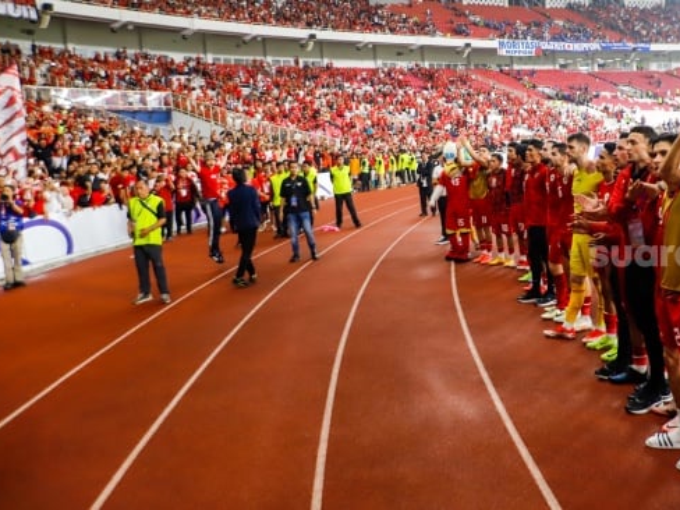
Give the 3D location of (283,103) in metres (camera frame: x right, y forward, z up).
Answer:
(-2.90, 32.09, 7.80)

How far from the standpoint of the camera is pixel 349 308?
8.58 meters

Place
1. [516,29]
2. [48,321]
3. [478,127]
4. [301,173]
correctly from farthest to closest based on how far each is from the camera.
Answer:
[516,29]
[478,127]
[301,173]
[48,321]

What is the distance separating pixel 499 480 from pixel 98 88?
2527 centimetres

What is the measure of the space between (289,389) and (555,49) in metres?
56.6

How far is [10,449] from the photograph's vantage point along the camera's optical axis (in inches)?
198

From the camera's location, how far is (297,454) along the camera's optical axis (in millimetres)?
4480

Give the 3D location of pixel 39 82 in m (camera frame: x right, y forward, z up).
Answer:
(-10.90, 22.86, 6.25)

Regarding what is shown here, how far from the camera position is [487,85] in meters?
48.8

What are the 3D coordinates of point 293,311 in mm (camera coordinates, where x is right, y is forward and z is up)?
(-642, 8594, -781)

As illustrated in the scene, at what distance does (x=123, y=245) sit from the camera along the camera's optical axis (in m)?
15.1

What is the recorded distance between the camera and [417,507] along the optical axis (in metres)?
3.68

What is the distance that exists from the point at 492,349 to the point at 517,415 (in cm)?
171

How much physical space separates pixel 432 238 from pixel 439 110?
92.6 feet

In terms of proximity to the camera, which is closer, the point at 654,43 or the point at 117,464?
the point at 117,464

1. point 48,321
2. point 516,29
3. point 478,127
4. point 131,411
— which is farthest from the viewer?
point 516,29

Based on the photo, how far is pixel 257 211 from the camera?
10.4m

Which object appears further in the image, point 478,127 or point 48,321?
point 478,127

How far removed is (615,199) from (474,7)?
58629 mm

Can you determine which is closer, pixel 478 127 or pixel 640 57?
pixel 478 127

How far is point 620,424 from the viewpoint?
4.51 m

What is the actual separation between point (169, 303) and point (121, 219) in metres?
6.52

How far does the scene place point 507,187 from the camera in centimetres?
939
